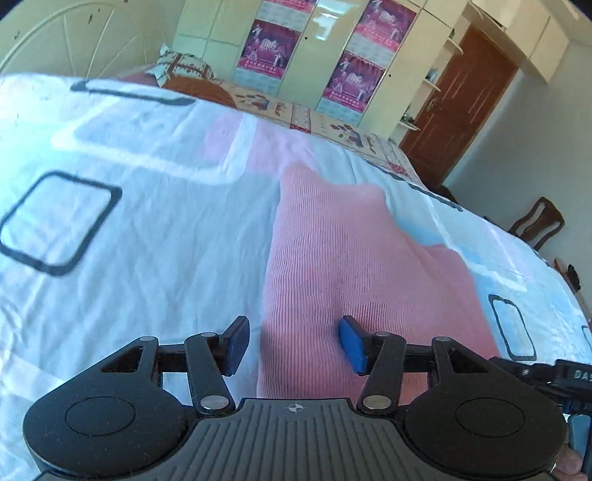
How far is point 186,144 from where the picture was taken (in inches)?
11.73

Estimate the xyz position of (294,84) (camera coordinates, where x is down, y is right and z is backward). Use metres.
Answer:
(-1.410, -0.019, -1.951)

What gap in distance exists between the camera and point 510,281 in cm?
40.6

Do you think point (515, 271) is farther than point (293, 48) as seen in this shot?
No

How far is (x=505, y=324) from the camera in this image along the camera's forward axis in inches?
12.15

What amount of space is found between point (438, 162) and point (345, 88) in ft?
5.55

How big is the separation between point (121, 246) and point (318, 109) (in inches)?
91.70

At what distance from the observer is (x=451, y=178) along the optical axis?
10.144 feet

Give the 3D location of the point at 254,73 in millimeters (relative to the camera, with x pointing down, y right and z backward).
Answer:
(-1483, -346, -1858)

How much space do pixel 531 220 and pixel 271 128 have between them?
265.4cm

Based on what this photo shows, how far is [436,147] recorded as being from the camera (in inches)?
110.96

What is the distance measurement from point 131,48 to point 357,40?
1.65m

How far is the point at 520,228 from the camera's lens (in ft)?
6.49

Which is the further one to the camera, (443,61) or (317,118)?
(443,61)

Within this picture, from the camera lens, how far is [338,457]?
0.143 ft

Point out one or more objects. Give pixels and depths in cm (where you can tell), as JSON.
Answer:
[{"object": "bed", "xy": [130, 240], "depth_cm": 18.4}, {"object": "pink garment", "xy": [332, 259]}]

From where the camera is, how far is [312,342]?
0.14 metres

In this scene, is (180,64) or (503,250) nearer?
(503,250)
